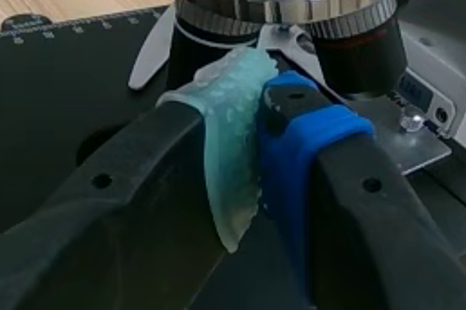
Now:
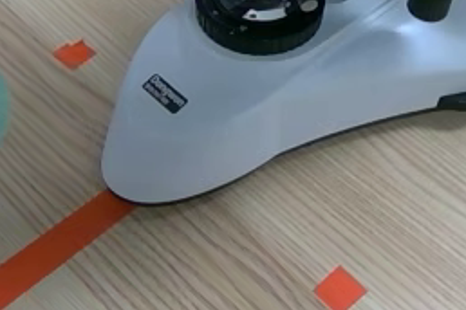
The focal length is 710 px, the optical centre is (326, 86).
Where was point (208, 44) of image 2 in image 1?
out of view
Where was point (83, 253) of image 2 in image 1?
out of view
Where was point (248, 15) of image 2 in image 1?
out of view
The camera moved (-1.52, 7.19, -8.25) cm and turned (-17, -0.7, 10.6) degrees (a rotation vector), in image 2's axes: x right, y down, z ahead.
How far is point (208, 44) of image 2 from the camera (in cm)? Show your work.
Same point in image 1: out of view, so can't triangulate
Depth by eye ≈ 34.9 cm
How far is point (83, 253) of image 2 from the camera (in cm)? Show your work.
Same point in image 1: out of view, so can't triangulate
Depth by eye ≈ 34.6 cm
